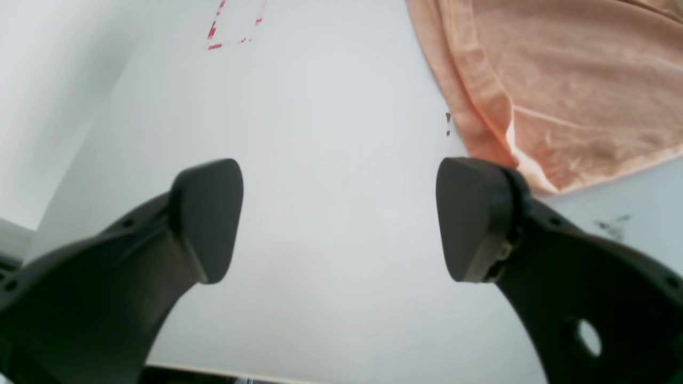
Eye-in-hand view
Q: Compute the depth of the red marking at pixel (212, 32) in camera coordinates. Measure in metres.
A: Estimated at 0.413 m.
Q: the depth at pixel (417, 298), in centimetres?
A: About 17.8 cm.
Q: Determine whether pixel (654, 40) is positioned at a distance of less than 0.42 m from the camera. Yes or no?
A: Yes.
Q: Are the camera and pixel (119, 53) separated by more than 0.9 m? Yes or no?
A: No.
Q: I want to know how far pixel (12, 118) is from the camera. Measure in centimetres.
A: 41.2 cm, roughly.
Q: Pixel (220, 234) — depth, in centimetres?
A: Close to 9.1 cm.
